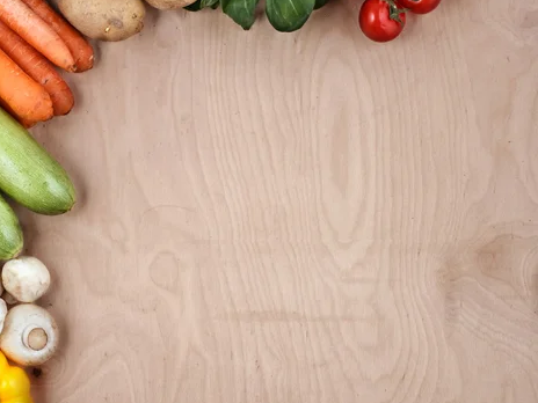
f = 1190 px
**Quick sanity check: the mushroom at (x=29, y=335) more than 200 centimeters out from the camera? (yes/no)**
No

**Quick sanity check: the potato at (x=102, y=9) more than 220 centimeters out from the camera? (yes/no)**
No

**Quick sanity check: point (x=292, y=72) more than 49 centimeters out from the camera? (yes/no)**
Yes

